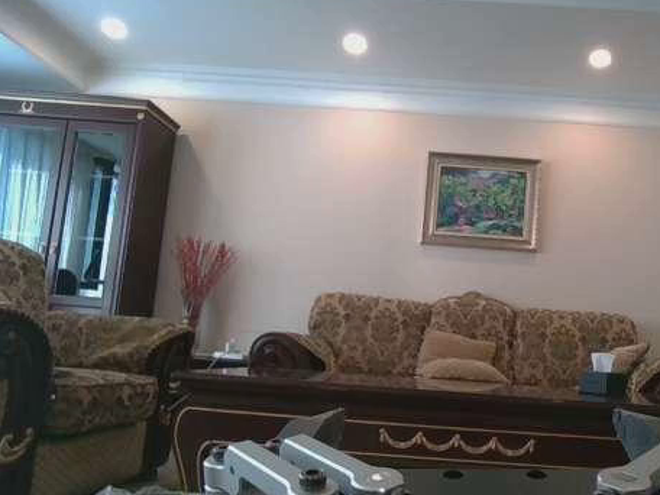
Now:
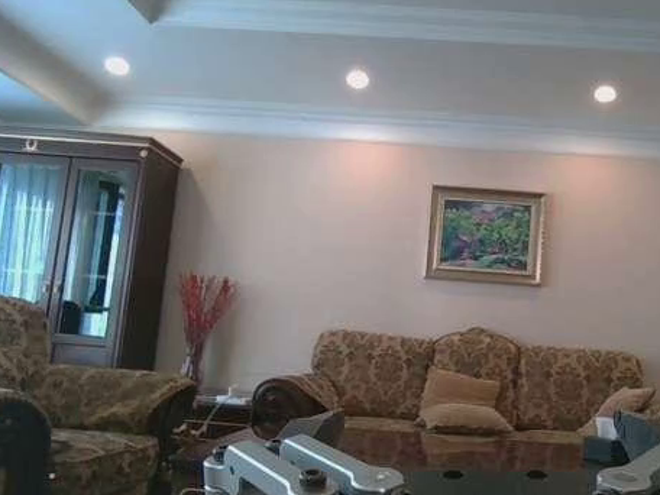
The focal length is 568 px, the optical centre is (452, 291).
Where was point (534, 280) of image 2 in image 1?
[530, 245]
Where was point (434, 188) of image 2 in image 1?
[431, 155]
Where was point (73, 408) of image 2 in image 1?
[72, 350]
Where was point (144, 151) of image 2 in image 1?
[141, 113]
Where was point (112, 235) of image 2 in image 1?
[108, 198]
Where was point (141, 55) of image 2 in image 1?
[138, 16]
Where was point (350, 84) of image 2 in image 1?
[347, 49]
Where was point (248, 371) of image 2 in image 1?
[244, 335]
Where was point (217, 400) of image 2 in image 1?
[215, 355]
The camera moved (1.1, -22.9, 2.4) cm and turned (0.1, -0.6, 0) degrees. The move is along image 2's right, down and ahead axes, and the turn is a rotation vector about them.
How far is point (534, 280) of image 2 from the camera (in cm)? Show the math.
Match in image 1: (530, 245)
Lens distortion: small
Without the rotation = (530, 245) rotated by (-0.1, 0.6, 0) degrees = (536, 246)
Disparity in y = 246 - 280 = -34 px
Pixels from centre = 246 - 291 = -45 px
Depth = (focal length * move down - pixels from centre * move ahead) / disparity = (568 * (-22.9) - (-45) * 2.4) / (-34) = (-13007.2 - (-108)) / (-34) = -12899.2 / (-34) = 379.4 cm
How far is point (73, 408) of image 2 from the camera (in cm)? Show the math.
Match in image 1: (72, 350)
Lens distortion: small
Without the rotation = (72, 350) rotated by (-0.1, 0.6, 0) degrees = (80, 351)
Disparity in y = 351 - 408 = -57 px
Pixels from centre = 351 - 291 = 60 px
Depth = (focal length * move down - pixels from centre * move ahead) / disparity = (568 * (-22.9) - 60 * 2.4) / (-57) = (-13007.2 - 144) / (-57) = -13151.2 / (-57) = 230.7 cm
